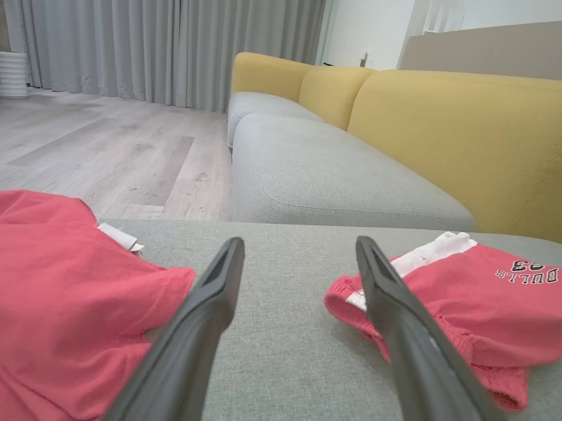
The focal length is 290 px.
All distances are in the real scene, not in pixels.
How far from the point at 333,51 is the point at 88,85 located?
2.509 meters

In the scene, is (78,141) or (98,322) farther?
(78,141)

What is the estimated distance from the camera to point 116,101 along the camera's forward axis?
2935mm

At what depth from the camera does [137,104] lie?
9.759ft

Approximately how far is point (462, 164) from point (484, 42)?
0.707 meters

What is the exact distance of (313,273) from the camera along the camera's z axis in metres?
0.285

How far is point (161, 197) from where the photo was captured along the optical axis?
1.212 meters

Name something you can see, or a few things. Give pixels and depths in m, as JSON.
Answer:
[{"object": "pale wood-plank floor", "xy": [70, 145], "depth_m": 1.603}]

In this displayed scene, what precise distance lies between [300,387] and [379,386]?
0.178ft

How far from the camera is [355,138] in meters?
1.209

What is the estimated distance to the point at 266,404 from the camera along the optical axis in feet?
0.534

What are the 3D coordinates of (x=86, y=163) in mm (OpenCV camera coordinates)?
(-931, -225, 1420)

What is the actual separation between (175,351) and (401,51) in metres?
1.992

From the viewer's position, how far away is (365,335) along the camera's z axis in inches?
8.46

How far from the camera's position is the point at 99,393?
0.137 metres

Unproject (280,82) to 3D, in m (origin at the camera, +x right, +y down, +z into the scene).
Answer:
(-0.002, -1.114, 2.534)

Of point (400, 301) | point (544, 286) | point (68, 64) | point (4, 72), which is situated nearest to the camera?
point (400, 301)

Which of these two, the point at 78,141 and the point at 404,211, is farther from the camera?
the point at 78,141
